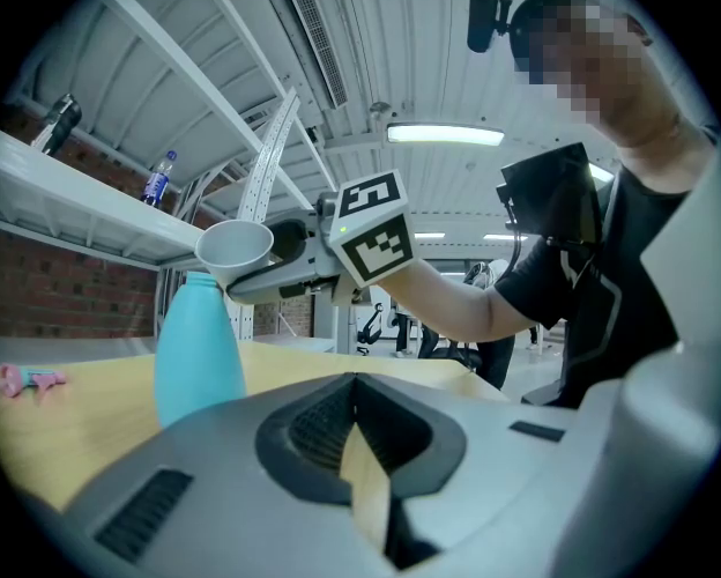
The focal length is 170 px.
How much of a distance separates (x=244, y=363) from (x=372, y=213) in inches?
13.93

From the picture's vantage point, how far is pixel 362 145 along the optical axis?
1.64m

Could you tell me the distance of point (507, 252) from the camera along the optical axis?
3.91 metres

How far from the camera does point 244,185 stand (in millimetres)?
666

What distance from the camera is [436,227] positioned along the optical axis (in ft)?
11.89

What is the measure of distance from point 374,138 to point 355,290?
2.24m

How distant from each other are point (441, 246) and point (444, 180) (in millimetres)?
2148

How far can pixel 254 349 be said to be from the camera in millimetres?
402

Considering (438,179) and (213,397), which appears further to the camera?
(438,179)

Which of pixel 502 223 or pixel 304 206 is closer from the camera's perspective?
pixel 304 206

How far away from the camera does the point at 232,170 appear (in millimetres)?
968

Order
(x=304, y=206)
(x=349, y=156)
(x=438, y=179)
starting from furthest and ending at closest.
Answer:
(x=438, y=179) > (x=349, y=156) > (x=304, y=206)

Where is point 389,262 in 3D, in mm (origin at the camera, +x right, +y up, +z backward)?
(27, 24, -158)

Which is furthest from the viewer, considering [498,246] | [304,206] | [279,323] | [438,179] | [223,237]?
[498,246]

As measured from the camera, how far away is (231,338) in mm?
127

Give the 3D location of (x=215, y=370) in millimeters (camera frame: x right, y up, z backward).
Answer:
(-106, -60, -99)

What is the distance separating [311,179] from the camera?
1189mm

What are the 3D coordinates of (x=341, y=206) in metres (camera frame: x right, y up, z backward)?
(-0.017, 0.075, -0.148)

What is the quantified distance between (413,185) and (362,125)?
1.32 meters

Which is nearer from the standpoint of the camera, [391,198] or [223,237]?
[391,198]

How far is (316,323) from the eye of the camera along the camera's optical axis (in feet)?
7.51

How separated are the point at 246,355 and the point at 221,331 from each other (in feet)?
0.98

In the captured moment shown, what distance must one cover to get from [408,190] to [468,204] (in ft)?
4.24
